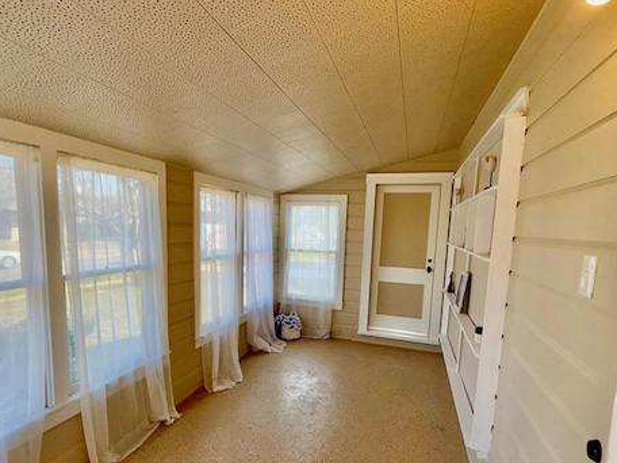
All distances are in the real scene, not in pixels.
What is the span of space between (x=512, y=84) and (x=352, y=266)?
2.95 meters

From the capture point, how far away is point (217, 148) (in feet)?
8.14

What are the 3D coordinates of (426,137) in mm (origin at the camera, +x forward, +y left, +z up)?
(3482, -1092, 852)

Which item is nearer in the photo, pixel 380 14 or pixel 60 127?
pixel 380 14

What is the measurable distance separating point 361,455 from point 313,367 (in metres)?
1.49

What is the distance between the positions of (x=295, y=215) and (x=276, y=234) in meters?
0.36

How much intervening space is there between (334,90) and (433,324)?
11.0ft

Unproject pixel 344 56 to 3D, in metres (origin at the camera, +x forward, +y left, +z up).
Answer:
(1.61, -0.15, 0.74)

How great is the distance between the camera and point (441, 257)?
4.29 metres

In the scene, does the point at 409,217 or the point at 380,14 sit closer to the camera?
the point at 380,14

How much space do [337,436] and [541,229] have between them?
1.99 meters

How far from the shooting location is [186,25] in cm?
120

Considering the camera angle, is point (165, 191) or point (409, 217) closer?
point (165, 191)

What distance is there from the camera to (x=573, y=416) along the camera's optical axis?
971mm

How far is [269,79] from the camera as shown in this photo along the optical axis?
167 cm

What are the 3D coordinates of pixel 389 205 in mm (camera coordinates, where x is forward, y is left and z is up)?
(4585, -1002, 302)

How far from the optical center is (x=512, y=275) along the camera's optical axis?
1.64 metres

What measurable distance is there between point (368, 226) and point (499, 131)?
8.64 ft

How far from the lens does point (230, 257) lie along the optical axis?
346 cm

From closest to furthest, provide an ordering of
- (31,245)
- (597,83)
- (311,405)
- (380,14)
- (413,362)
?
1. (597,83)
2. (380,14)
3. (31,245)
4. (311,405)
5. (413,362)

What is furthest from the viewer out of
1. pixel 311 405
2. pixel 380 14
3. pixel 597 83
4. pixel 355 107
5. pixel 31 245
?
pixel 311 405

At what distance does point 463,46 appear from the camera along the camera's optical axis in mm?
1755

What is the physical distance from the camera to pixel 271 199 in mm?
4399
